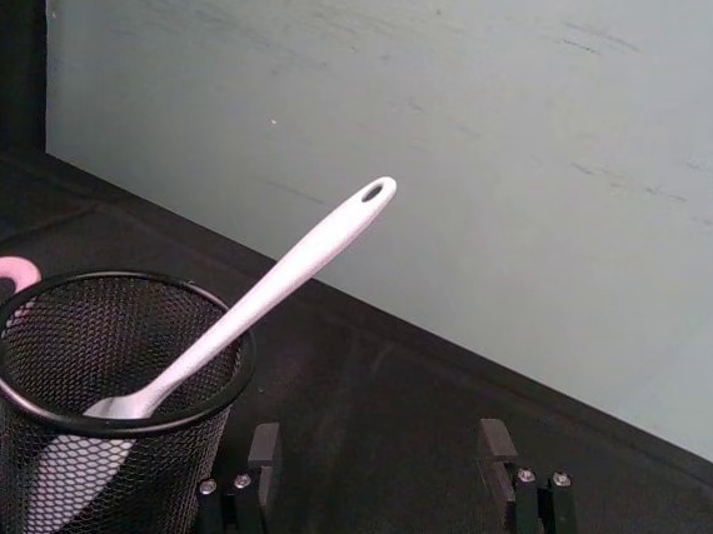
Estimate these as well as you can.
Estimate how far from the lens point (144,36) is. Give it in centimeters.
Roughly 72.8 centimeters.
Tell me the distance from the camera to point (103,59). Give it in centimeters.
Roughly 76.3 centimeters.
From where the camera is, is point (597,520) the more distant one compared to point (370,334)? (Y/N)
N.
